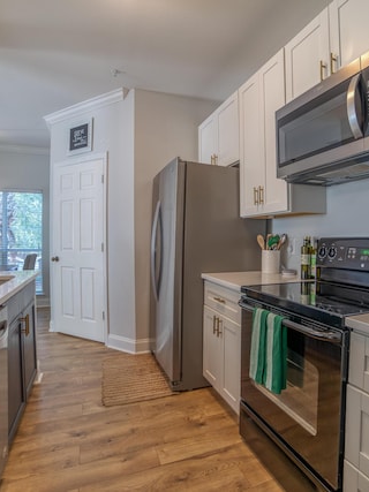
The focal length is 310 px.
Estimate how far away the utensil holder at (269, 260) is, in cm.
237.3
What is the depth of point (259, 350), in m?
1.544
